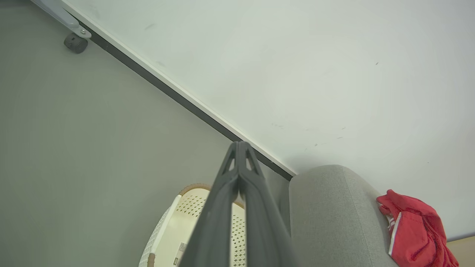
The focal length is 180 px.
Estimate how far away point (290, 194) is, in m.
0.719
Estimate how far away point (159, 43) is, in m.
0.593
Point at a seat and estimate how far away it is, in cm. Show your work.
Location: (330, 218)
Edges: (290, 216), (383, 216)
Span in pixels = 383 − 290 = 93 px
True span ≈ 28.6 cm
Depth = focal length × true span / span in pixels = 180 × 28.6 / 93 = 55.4 cm
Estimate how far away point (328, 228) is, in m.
0.520
